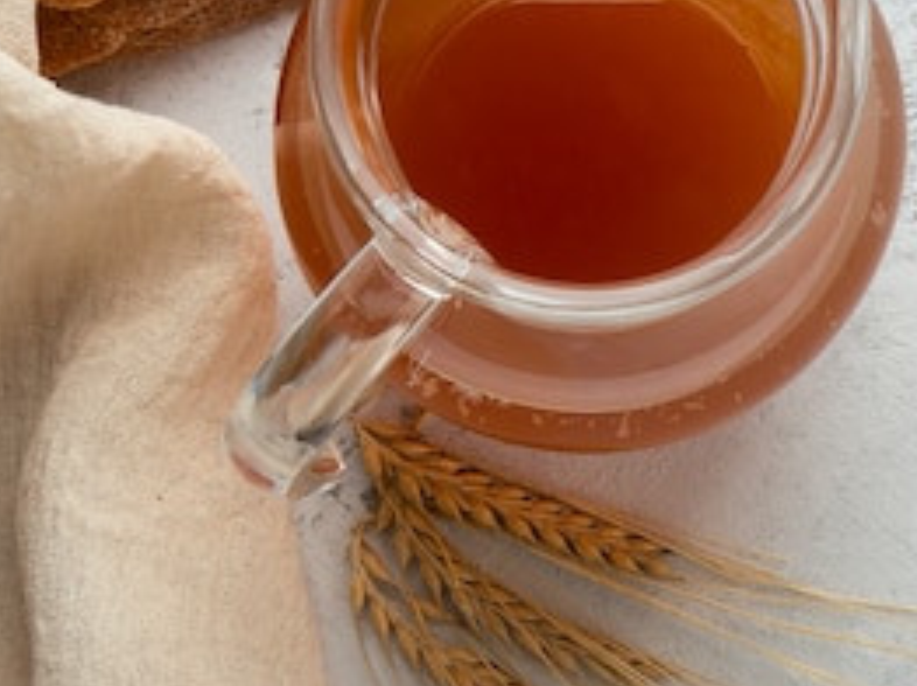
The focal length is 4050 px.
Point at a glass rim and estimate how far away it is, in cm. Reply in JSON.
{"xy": [456, 246], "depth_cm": 79.5}
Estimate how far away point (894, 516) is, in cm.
94.4
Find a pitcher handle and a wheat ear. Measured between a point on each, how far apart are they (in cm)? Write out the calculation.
Pitcher handle: pixel (330, 369), depth ≈ 80.2 cm
Wheat ear: pixel (502, 505), depth ≈ 91.8 cm
Difference across the image ≈ 4.6 cm
Depth difference = 91.8 - 80.2 = 11.6 cm
Total distance = √(difference across the image² + depth difference²) = √(4.6² + 11.6²) = 12.5 cm
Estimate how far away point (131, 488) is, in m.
0.892
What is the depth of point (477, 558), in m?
0.933
